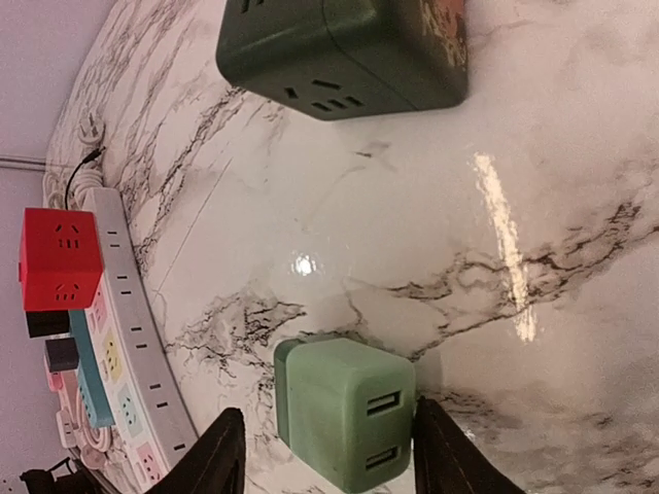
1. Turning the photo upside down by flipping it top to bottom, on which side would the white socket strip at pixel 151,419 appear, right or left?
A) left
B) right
A
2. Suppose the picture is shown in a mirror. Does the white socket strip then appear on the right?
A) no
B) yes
B
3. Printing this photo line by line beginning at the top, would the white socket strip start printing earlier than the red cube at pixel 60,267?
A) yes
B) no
B
